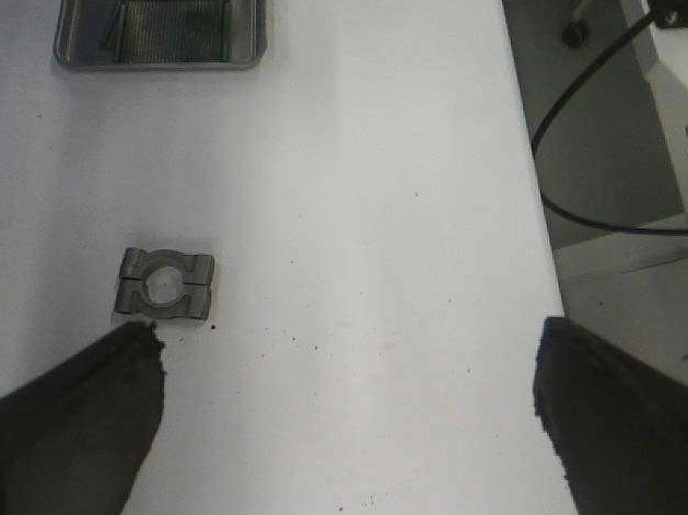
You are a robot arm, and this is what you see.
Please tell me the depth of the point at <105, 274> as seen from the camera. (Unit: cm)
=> 32.7cm.
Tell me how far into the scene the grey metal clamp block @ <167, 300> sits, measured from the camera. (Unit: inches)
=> 12.6in.
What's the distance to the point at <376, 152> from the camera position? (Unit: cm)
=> 35.9cm.
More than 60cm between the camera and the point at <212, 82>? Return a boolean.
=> False
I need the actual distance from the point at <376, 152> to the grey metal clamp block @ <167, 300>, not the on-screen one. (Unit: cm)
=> 16.4cm.
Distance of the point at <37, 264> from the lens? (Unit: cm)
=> 32.7cm.
